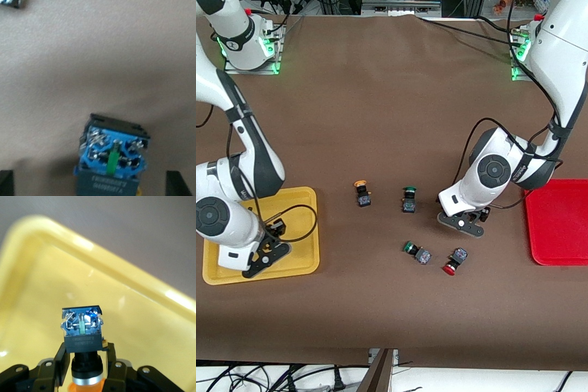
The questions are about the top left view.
Of the red button @ (108, 177) and the spot at (177, 133), the more distant from the viewpoint is the spot at (177, 133).
Going straight from the red button @ (108, 177) to the spot at (114, 142) covers 1.8 cm.
The picture puts the spot at (47, 77) at a depth of 15.8 cm.
